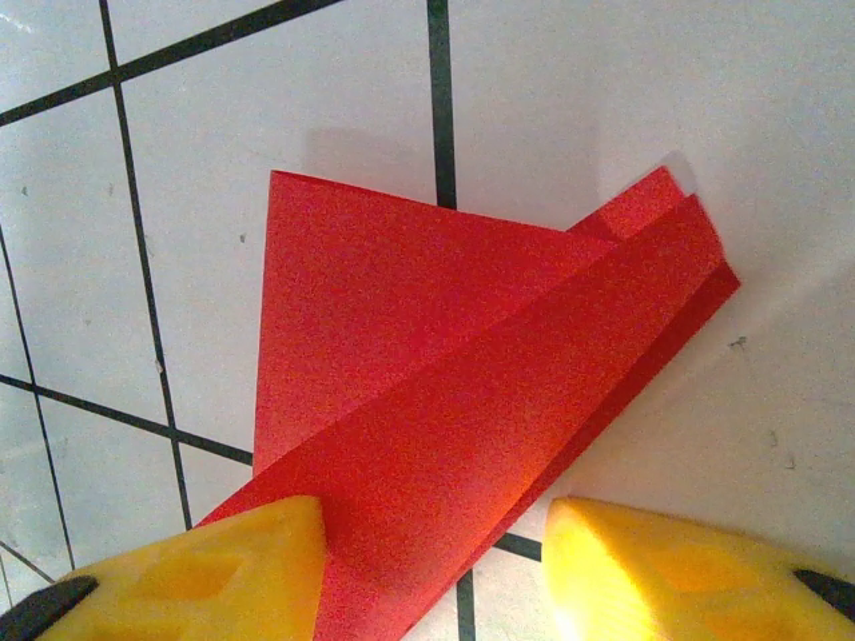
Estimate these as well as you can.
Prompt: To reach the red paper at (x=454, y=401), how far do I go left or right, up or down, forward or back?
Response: 0.2 cm right, 2.5 cm up and 0.1 cm forward

